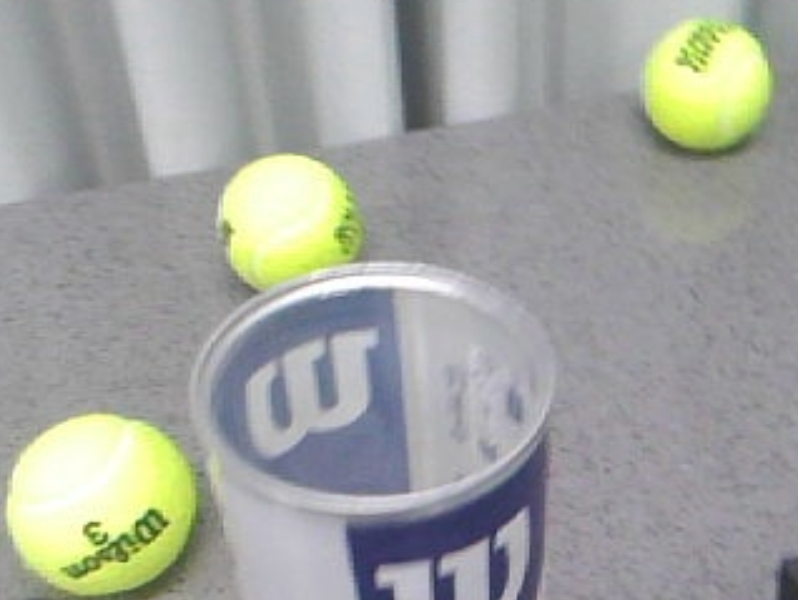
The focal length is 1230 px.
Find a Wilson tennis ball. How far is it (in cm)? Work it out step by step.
Pixel: (287, 212)
Edges: (219, 236), (351, 195)
Apparent span = sqrt((351 - 219)^2 + (236 - 195)^2) = 138 px
Physical span: about 6.4 cm
Distance from the camera = focal length * physical span / apparent span = 1230 * 6.4 / 138 = 57.0 cm
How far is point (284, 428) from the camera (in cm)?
26.9
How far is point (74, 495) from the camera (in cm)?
43.4
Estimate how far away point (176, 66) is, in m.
0.650
